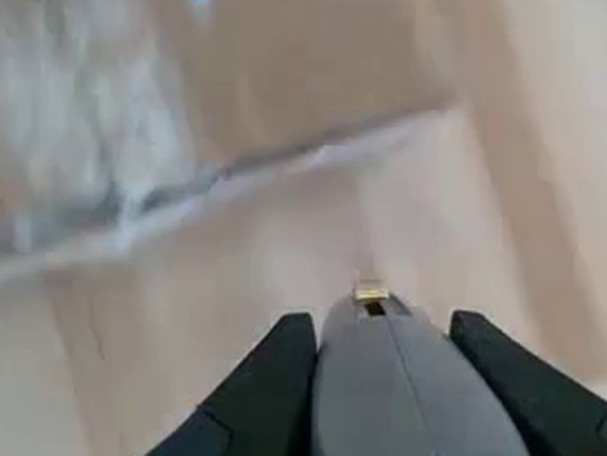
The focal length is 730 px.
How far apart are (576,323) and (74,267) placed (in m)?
0.214

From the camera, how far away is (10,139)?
291 mm

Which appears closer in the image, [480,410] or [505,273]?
[480,410]

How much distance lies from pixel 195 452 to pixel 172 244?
0.766ft

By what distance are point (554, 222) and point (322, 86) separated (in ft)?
0.390

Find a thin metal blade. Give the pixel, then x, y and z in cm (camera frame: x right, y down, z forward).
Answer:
(380, 452), at (0.7, 2.0, 6.5)

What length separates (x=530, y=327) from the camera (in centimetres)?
31.2

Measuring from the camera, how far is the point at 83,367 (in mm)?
283

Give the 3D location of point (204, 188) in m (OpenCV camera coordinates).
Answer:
(-0.041, -0.016, 0.299)

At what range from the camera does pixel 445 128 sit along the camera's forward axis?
31.8 cm

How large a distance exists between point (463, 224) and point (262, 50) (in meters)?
0.114

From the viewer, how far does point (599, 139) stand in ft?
1.076

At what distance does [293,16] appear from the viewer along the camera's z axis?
31.4 cm

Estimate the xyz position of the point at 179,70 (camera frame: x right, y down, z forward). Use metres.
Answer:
(-0.052, -0.066, 0.304)

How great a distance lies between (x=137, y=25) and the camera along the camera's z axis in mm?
304

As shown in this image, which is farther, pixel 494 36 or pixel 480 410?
pixel 494 36

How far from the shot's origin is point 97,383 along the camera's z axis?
28.3 centimetres
